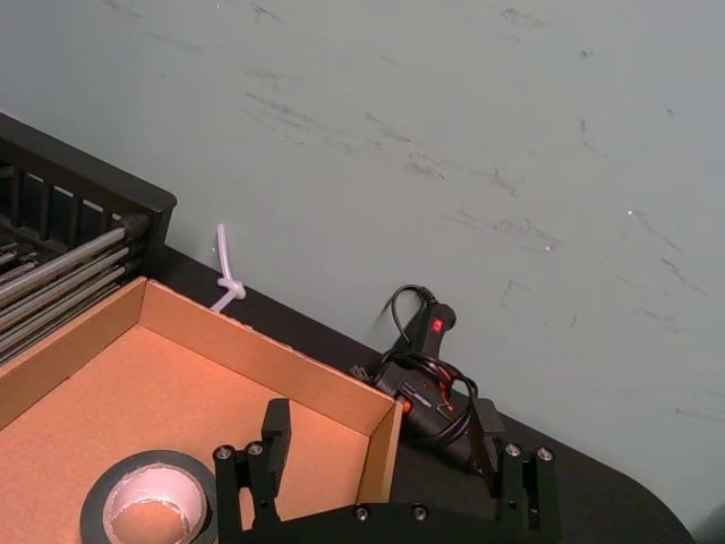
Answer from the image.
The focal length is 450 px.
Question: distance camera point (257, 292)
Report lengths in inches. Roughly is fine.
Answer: 16 inches

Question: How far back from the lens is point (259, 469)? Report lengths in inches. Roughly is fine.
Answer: 6 inches

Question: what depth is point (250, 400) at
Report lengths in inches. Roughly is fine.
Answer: 12 inches

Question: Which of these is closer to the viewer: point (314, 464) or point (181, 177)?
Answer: point (314, 464)

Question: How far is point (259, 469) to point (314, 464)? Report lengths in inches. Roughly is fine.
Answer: 6 inches

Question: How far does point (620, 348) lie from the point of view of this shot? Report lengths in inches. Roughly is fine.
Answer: 15 inches

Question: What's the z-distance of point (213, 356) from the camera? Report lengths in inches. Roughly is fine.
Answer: 12 inches

